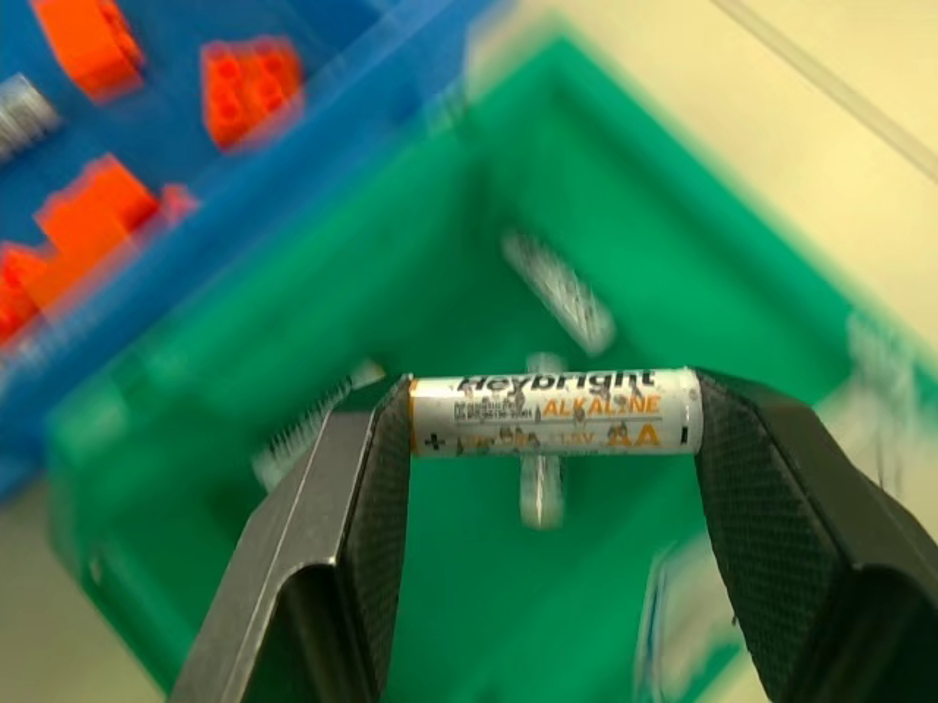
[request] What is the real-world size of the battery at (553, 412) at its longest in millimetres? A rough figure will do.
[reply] 46 millimeters
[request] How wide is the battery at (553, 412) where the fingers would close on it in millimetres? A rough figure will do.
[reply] 13 millimeters
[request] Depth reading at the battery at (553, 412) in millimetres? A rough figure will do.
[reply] 93 millimeters
